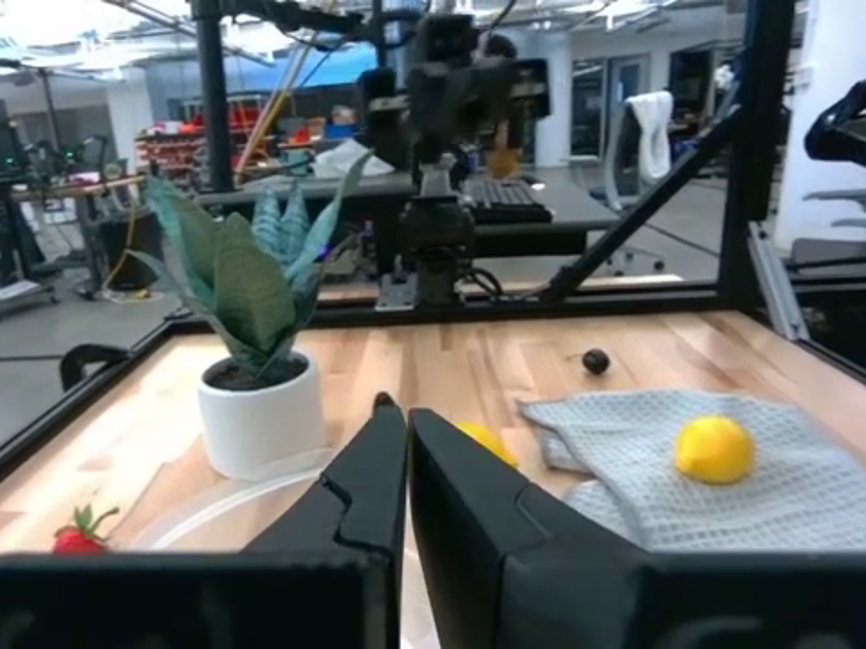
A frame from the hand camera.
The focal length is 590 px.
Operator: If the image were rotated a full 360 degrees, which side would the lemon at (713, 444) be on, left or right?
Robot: Right
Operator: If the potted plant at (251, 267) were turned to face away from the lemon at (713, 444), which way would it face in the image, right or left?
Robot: Left
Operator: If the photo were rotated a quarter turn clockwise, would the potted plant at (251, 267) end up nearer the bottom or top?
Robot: Top
